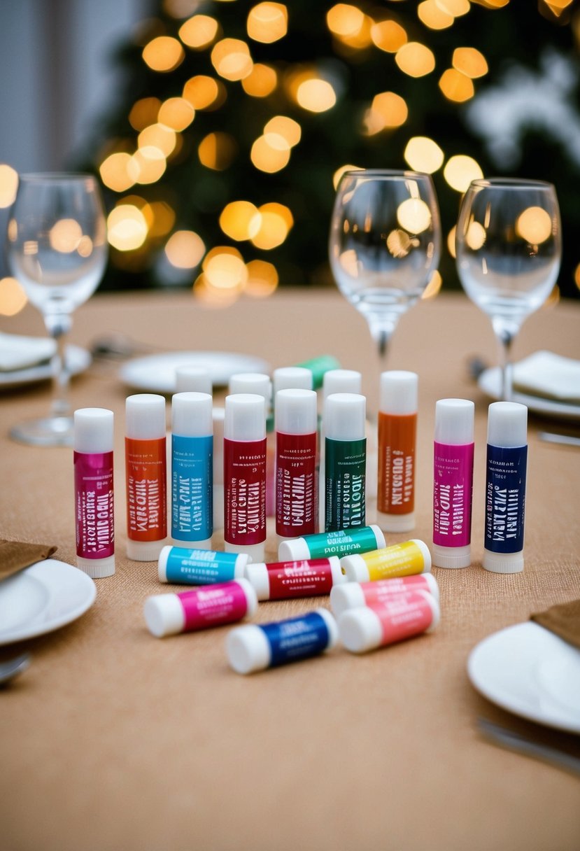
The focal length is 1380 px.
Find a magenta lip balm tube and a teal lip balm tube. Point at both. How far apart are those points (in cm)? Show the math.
Magenta lip balm tube: at (453, 483), depth: about 61.4 cm
Teal lip balm tube: at (344, 461), depth: about 62.5 cm
Difference across the image: about 4.9 cm
Depth difference = 62.5 - 61.4 = 1.1 cm
Total distance = sqrt(difference across the image^2 + depth difference^2) = sqrt(4.9^2 + 1.1^2) = 5.0 cm
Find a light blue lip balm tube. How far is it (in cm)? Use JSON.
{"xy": [192, 469], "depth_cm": 62.0}
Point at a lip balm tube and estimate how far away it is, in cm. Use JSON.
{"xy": [505, 487], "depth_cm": 60.6}
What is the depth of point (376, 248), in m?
0.709
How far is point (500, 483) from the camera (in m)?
0.606
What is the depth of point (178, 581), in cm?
59.1
